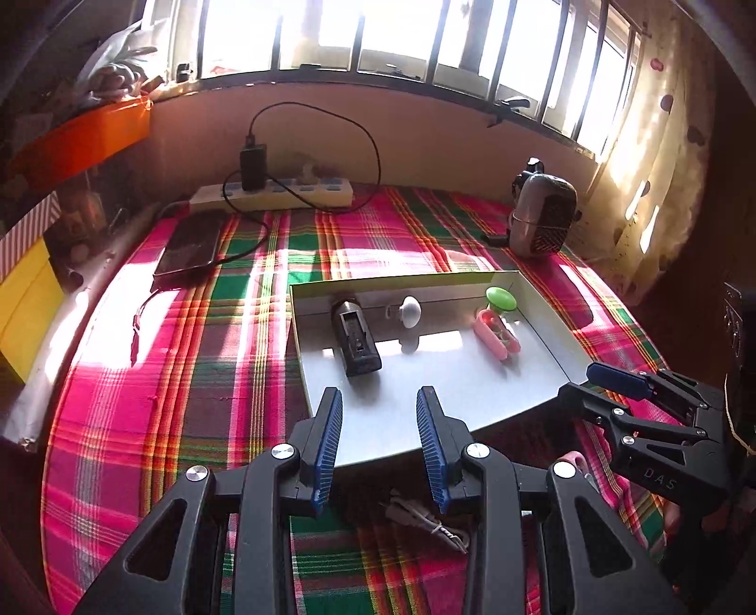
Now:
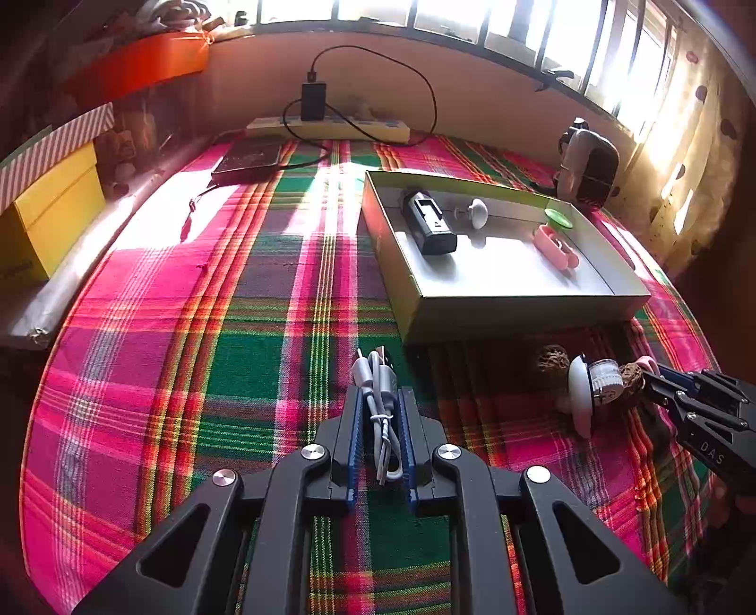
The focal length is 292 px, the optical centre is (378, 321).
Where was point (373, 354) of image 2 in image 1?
hidden
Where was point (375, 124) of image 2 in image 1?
[317, 188]
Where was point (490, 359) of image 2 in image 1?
[408, 486]
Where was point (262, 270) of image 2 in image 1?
[203, 406]
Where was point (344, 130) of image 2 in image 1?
[285, 200]
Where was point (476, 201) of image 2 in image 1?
[408, 300]
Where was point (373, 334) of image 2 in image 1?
hidden
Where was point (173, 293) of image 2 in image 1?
[133, 427]
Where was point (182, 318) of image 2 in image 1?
[144, 455]
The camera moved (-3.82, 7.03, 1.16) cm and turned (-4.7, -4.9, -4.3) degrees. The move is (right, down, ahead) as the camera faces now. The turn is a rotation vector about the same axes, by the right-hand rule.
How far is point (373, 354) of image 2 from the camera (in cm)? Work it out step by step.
Match in image 1: hidden, so can't triangulate
Depth by eye ≈ 13.5 cm
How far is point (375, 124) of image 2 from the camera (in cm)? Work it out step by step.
Match in image 1: (317, 188)
Lens distortion: too large to triangulate
Depth by eye ≈ 38.5 cm
